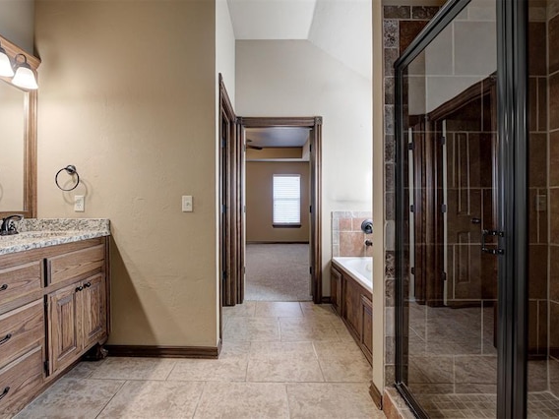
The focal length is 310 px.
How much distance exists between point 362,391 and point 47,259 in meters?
1.94

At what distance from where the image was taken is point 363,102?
356 cm

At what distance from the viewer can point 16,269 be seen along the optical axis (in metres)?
1.41

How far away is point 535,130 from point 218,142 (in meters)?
1.87

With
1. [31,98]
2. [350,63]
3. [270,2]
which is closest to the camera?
[31,98]

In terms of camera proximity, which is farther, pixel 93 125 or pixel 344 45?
pixel 344 45

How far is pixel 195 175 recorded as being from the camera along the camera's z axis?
2192 millimetres

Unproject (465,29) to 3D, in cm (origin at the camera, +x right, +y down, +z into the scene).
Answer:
(78, -76, 133)

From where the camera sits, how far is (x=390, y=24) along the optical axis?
5.54ft

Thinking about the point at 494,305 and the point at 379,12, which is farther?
the point at 379,12

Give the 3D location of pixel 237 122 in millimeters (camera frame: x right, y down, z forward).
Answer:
(-483, -995, 3473)

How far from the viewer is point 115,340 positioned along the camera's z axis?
7.19 feet

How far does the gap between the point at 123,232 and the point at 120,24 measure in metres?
1.53

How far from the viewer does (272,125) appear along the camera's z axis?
139 inches

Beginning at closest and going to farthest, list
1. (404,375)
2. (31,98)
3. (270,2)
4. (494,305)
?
(494,305) → (404,375) → (31,98) → (270,2)

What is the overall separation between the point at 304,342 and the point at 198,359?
2.75 feet

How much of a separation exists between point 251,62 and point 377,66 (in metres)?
2.15

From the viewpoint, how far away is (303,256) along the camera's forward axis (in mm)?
6935

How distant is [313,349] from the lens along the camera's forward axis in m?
2.35

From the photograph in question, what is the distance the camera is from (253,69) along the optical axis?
11.5 ft

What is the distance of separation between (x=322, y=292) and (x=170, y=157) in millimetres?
2241

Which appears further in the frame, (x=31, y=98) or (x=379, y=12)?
(x=31, y=98)

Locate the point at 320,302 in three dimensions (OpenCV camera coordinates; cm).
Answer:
(45, 105, 347)
